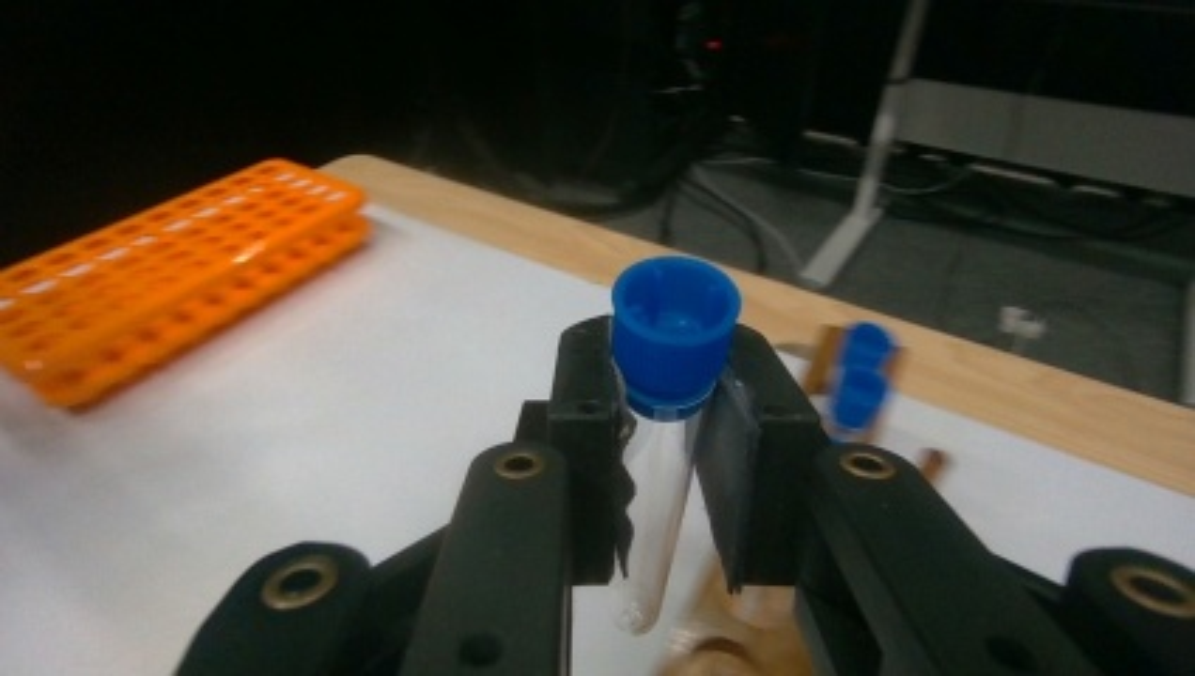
Operator: Which way does the orange rack located at column 125, row 294 travel if it's shoved inward, toward the photo's middle, right or left?
(A) right
(B) left
Robot: (A) right
Operator: To push the orange rack located at column 125, row 294 off the farther of the photo's left and right edges, which side of it do I poke, right or left?
(A) left
(B) right
Robot: (A) left
